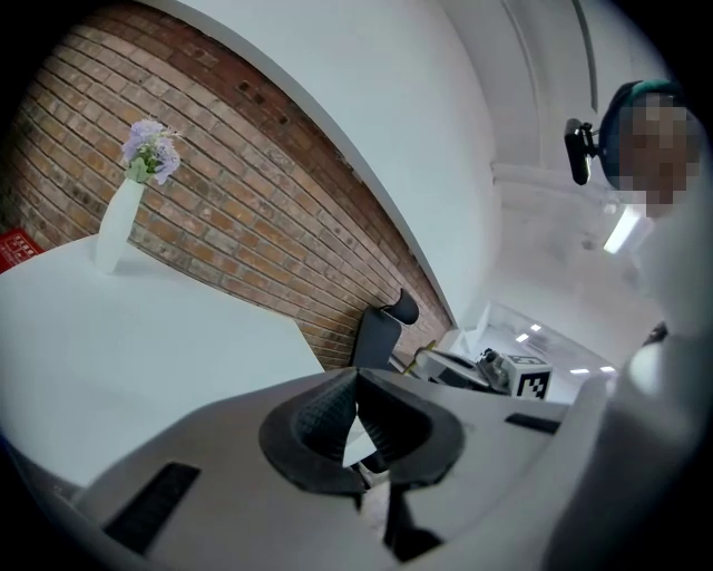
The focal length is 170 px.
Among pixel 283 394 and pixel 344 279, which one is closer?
pixel 283 394

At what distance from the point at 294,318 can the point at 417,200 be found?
2.738 feet

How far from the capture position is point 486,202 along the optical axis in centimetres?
138.3

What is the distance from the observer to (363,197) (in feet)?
2.430

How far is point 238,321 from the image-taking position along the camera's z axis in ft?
1.513

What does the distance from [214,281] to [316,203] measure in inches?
19.29

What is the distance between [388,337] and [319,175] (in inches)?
39.28

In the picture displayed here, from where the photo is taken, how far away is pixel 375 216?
823 millimetres

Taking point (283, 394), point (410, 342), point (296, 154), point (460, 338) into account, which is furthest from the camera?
point (460, 338)

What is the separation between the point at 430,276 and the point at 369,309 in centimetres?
63.0

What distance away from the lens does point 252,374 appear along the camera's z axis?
0.322 m

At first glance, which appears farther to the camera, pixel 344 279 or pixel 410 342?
pixel 410 342

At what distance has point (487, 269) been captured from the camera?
2.335 meters

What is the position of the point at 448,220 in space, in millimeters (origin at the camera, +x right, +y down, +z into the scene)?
(617, -440, 1015)

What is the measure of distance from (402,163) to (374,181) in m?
0.165

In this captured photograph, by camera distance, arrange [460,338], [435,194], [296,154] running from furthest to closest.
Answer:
1. [460,338]
2. [435,194]
3. [296,154]

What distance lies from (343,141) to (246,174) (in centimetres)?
34.9

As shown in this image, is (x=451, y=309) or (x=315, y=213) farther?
(x=451, y=309)

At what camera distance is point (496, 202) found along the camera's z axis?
1611 millimetres

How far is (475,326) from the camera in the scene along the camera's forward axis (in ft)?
7.808

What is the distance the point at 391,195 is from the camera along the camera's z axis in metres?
0.659

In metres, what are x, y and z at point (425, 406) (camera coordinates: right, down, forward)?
(0.030, 0.054, 0.062)

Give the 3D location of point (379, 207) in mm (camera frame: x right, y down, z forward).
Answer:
(115, -397, 815)
